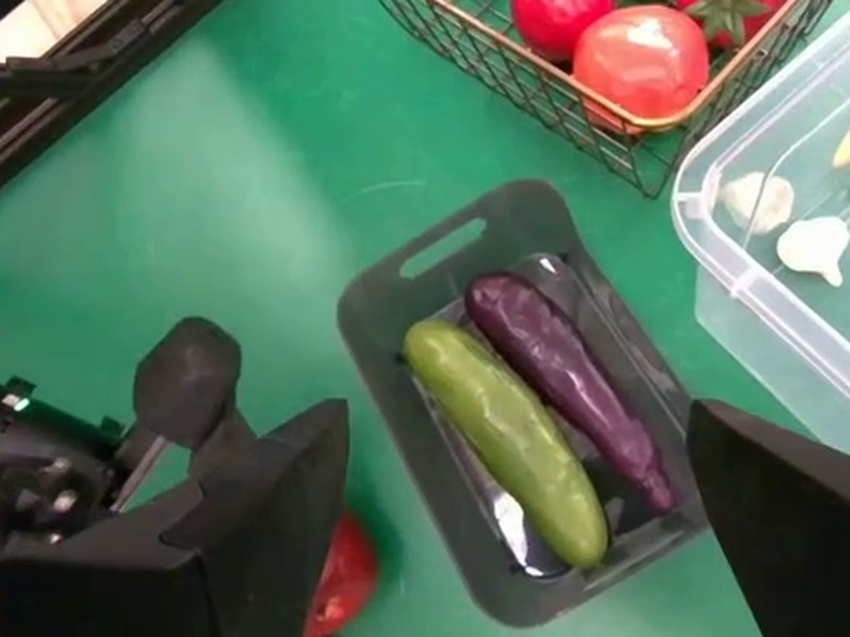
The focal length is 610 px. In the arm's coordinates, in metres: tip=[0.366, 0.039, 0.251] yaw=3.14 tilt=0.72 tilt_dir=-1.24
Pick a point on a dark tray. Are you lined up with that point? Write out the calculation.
Dark tray: at (373, 308)
Spot straight below the gripper: (619, 497)
Error right in the image ≈ -0.127 m
Error up in the image ≈ 0.104 m
Image right, in the arm's axes = (cos(yaw), sin(yaw)) = (cos(3.14), sin(3.14)) = (-1.000, 0.002)
Image up, in the arm's axes = (-sin(yaw), cos(yaw)) = (-0.002, -1.000)
Move = error right × image right + error up × image up = -0.127 × (-1.000, 0.002) + 0.104 × (-0.002, -1.000) = (0.127, -0.104) m
Goal = tip + move = (0.366, 0.039) + (0.127, -0.104) = (0.493, -0.065) m
Distance to move = √(0.127² + (-0.104)²) = 0.164 m
Lined up (within 0.02 m)? 0.164 ≥ 0.02, so no
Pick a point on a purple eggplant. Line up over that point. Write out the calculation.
Purple eggplant: at (567, 384)
Spot straight below the gripper: (619, 497)
Error right in the image ≈ -0.022 m
Error up in the image ≈ 0.059 m
Image right, in the arm's axes = (cos(yaw), sin(yaw)) = (cos(3.14), sin(3.14)) = (-1.000, 0.002)
Image up, in the arm's axes = (-sin(yaw), cos(yaw)) = (-0.002, -1.000)
Move = error right × image right + error up × image up = -0.022 × (-1.000, 0.002) + 0.059 × (-0.002, -1.000) = (0.022, -0.059) m
Goal = tip + move = (0.366, 0.039) + (0.022, -0.059) = (0.388, -0.020) m
Distance to move = √(0.022² + (-0.059)²) = 0.063 m
Lined up to begin with (within 0.02 m)? 0.063 ≥ 0.02, so no
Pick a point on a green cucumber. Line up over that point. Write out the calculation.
Green cucumber: at (499, 436)
Spot straight below the gripper: (619, 497)
Error right in the image ≈ -0.059 m
Error up in the image ≈ 0.031 m
Image right, in the arm's axes = (cos(yaw), sin(yaw)) = (cos(3.14), sin(3.14)) = (-1.000, 0.002)
Image up, in the arm's axes = (-sin(yaw), cos(yaw)) = (-0.002, -1.000)
Move = error right × image right + error up × image up = -0.059 × (-1.000, 0.002) + 0.031 × (-0.002, -1.000) = (0.059, -0.031) m
Goal = tip + move = (0.366, 0.039) + (0.059, -0.031) = (0.425, 0.008) m
Distance to move = √(0.059² + (-0.031)²) = 0.067 m
Lined up to begin with (within 0.02 m)? 0.067 ≥ 0.02, so no
